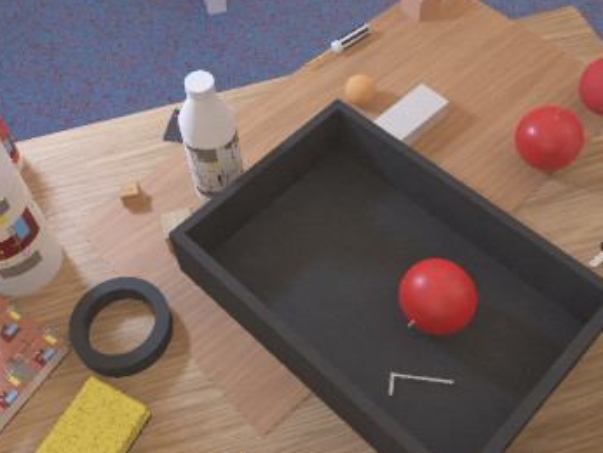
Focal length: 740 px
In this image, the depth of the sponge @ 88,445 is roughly 704 mm.
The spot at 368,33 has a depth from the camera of 1019 mm.
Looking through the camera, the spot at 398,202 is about 871 mm away.
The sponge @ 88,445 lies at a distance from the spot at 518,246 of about 471 mm.
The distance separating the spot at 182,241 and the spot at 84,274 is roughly 146 mm.
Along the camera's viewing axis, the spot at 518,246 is 774 mm out.
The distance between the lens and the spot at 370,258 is 831 mm.
